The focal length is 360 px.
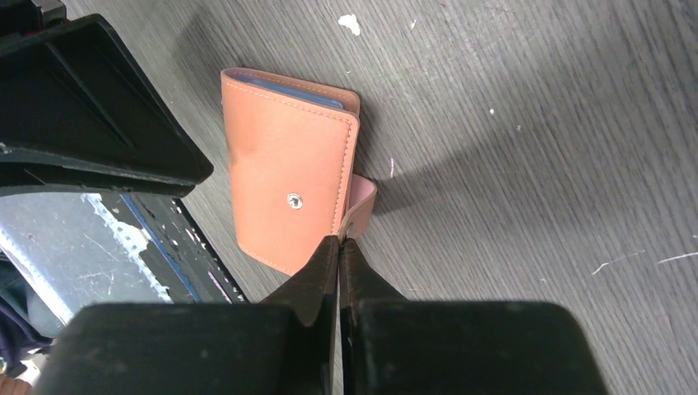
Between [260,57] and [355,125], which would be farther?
[260,57]

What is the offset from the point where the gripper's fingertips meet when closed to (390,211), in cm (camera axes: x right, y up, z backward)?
(2.6, 1.3, -3.1)

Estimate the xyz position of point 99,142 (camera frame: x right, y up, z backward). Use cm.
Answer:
(-10.3, 2.5, -14.7)

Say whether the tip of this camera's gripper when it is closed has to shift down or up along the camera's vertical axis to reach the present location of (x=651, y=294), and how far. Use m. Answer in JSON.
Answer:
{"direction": "down", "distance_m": 0.018}

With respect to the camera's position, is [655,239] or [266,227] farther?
[266,227]

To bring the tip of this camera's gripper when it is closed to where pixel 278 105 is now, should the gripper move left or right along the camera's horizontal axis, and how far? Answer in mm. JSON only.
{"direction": "left", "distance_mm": 27}

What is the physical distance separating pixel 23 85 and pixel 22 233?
0.508 meters

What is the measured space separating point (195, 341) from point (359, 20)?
143 mm

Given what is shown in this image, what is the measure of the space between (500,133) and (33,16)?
0.192 metres

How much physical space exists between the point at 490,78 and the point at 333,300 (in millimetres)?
100

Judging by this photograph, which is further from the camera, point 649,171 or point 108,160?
point 108,160

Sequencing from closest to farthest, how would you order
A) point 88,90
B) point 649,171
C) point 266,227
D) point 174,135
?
1. point 649,171
2. point 88,90
3. point 174,135
4. point 266,227

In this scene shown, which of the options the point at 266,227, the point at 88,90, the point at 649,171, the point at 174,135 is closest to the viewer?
the point at 649,171

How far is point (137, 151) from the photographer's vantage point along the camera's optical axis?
15.6 centimetres

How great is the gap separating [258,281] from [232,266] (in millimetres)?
25

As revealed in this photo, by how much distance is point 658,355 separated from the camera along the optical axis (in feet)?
0.481

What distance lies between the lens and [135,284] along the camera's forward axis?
38.3 cm

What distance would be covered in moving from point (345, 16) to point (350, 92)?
3.1cm

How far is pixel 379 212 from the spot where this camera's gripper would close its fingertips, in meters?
0.042

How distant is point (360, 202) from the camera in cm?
16.6

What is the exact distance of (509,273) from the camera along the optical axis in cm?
16.3

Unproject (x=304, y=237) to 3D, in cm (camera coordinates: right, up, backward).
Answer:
(-2.1, -1.9, -18.9)

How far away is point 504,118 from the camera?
0.135 m

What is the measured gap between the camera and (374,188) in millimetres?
173

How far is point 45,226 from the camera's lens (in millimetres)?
442

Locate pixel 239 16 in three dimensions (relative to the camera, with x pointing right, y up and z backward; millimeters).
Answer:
(-51, 90, -171)

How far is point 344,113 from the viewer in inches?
5.87
